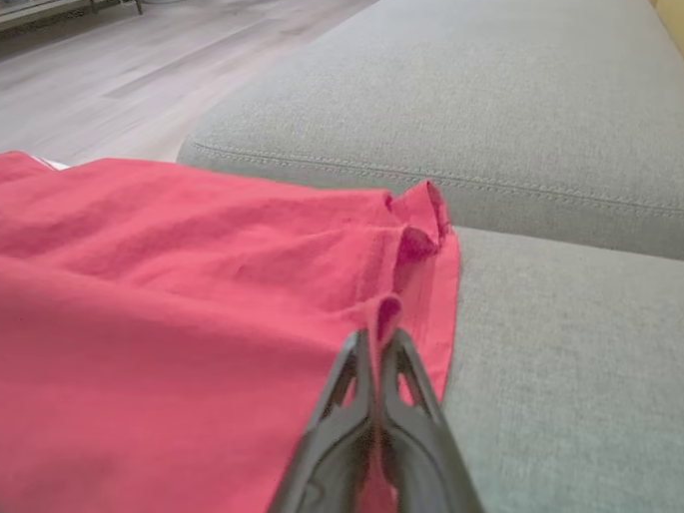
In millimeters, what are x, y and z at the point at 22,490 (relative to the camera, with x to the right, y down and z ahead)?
(-90, 65, 135)

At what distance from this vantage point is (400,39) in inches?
25.02

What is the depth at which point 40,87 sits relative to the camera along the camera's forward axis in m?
1.81

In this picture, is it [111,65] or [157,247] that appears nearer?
[157,247]

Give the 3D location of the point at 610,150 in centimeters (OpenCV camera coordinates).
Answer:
(22.2, -8.8, 40.1)

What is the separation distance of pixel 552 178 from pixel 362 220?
0.713 feet

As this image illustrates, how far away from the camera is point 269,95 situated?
0.53 metres

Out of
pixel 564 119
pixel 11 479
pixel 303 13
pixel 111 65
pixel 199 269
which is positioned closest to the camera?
pixel 11 479

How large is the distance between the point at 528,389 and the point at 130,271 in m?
0.17

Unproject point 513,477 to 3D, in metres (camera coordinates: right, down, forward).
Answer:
(0.053, 0.068, 0.142)

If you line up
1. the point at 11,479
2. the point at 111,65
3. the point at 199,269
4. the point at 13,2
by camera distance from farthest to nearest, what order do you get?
the point at 13,2, the point at 111,65, the point at 199,269, the point at 11,479

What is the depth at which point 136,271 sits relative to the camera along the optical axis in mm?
220

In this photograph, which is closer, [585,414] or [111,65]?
[585,414]

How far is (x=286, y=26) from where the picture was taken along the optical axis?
94.67 inches

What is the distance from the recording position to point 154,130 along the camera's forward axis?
1435mm

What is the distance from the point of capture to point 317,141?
46.3 centimetres

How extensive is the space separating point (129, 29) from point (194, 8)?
19.83 inches

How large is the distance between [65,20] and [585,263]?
324.0 cm

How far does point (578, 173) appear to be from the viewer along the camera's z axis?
0.39 metres

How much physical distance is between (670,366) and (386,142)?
314mm

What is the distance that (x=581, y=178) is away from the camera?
38.6 cm

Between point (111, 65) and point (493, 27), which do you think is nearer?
point (493, 27)

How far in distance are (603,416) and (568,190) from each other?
10.43 inches
